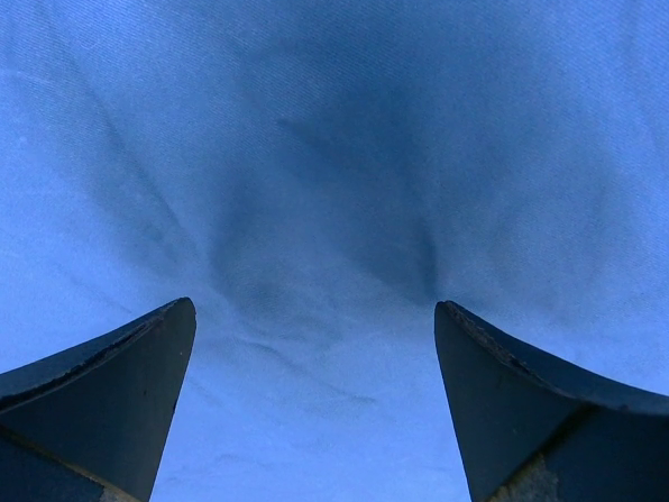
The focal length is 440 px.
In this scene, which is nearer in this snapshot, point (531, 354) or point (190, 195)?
point (531, 354)

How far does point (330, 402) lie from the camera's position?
0.192 m

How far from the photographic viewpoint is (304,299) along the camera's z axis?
0.523 feet

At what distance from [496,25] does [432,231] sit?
0.191ft

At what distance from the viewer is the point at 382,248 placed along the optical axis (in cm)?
14.3

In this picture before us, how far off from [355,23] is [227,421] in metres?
0.180

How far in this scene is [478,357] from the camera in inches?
4.16

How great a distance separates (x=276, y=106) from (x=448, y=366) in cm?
9.1

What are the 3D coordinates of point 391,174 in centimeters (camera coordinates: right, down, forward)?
(1.6, -2.2, 12.7)

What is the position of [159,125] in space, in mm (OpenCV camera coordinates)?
(-50, -36, 127)

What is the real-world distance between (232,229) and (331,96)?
55 mm

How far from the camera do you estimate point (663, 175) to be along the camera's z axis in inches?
4.67

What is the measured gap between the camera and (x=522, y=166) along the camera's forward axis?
12.1 cm

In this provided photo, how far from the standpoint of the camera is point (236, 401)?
0.200 metres

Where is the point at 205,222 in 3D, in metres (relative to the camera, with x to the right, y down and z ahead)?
(-0.042, -0.009, 0.145)

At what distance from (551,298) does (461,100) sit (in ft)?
0.246

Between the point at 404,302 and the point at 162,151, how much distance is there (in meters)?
0.093

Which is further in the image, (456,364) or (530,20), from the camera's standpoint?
(456,364)

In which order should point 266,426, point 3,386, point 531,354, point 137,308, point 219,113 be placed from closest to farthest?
1. point 3,386
2. point 531,354
3. point 219,113
4. point 137,308
5. point 266,426

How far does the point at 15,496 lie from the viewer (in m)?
0.067

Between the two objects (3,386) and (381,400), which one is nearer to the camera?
(3,386)

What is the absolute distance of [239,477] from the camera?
0.239 m

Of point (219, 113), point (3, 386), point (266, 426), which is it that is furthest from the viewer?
point (266, 426)
